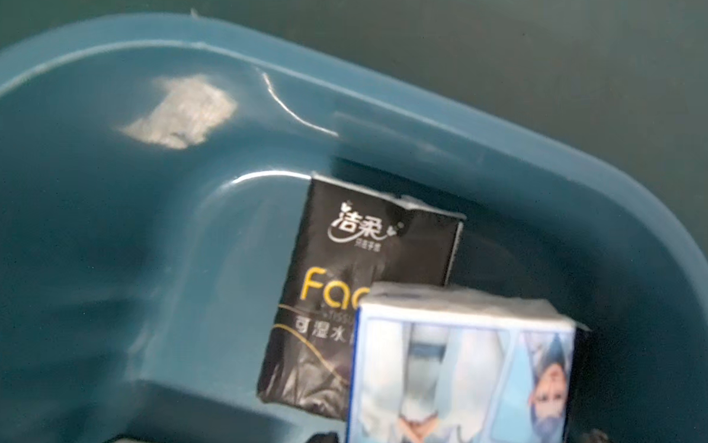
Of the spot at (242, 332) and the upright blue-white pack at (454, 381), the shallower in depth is the upright blue-white pack at (454, 381).
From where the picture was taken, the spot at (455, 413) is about 0.07m away.
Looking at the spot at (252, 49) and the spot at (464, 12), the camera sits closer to the spot at (252, 49).
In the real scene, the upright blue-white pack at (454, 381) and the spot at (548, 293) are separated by 0.07m, point to point.
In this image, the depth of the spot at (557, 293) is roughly 0.13m.
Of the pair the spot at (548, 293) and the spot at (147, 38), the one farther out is the spot at (548, 293).
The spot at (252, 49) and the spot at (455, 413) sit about 0.08m from each other.
